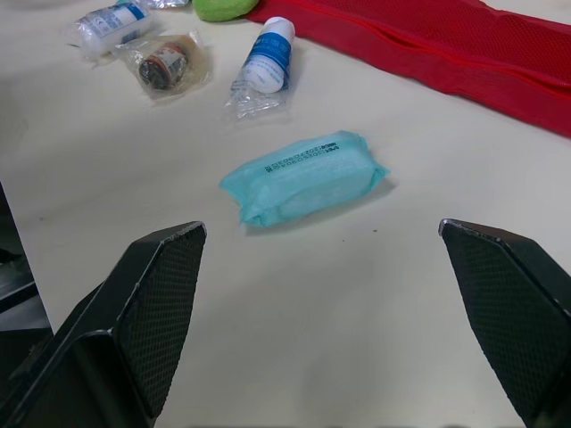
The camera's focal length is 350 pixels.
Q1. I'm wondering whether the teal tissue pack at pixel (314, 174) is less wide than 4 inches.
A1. Yes.

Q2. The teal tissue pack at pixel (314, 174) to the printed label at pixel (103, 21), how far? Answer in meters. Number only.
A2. 0.267

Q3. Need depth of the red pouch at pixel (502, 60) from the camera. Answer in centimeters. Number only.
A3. 30.1

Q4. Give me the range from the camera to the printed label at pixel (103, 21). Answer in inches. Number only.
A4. 12.5

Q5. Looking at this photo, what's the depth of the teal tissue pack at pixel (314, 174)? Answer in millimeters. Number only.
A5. 200

